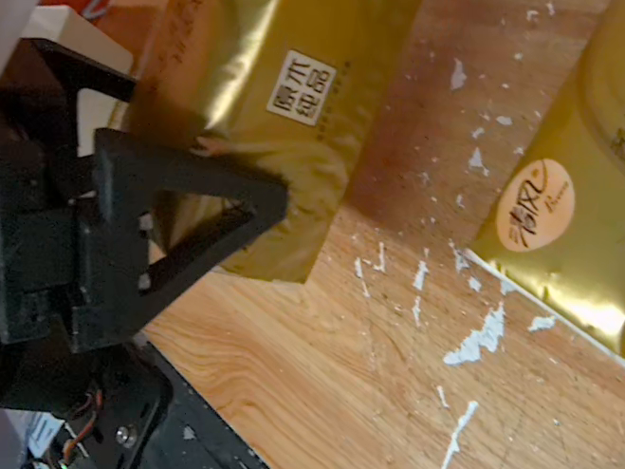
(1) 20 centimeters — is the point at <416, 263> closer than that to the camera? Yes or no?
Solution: No.
